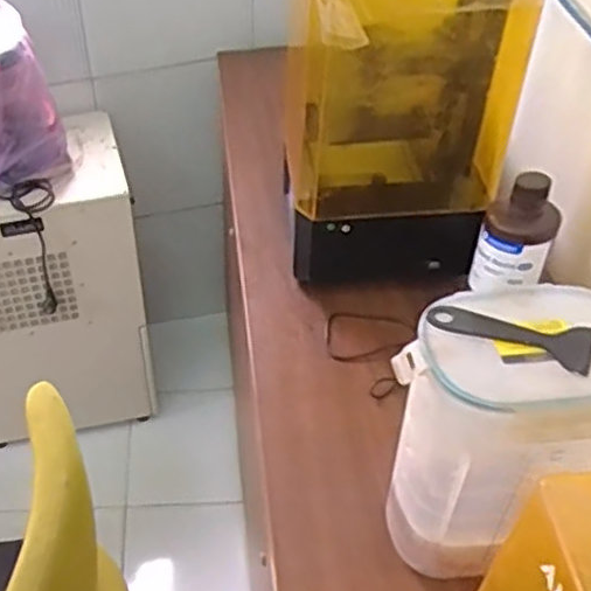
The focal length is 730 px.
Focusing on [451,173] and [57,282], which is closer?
[451,173]

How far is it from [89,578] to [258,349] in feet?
1.265

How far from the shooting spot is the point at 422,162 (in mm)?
1143

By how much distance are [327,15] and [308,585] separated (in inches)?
24.98

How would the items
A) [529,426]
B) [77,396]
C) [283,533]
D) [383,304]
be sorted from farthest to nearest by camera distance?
[77,396], [383,304], [283,533], [529,426]

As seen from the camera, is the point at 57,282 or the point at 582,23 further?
the point at 57,282

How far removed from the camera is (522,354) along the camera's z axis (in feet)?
2.118

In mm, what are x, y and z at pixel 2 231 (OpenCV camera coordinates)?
(-626, -139, 1525)

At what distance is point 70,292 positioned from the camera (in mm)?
1665

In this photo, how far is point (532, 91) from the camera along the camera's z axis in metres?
1.380

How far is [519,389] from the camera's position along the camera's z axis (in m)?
0.623

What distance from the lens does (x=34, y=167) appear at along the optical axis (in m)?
1.598

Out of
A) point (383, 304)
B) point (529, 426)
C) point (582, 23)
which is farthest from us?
point (582, 23)

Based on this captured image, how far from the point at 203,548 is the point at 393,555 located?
1.269 meters

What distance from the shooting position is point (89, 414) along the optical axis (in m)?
1.931

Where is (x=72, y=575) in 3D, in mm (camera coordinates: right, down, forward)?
(-262, 332, 809)

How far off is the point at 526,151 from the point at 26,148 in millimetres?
975

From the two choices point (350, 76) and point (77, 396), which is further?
point (77, 396)

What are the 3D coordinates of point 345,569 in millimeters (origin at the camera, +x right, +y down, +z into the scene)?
(52, 286, 755)

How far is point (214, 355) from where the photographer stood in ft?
7.614

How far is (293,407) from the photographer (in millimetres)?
948

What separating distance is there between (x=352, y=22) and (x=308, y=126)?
161 millimetres

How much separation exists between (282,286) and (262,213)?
203 mm
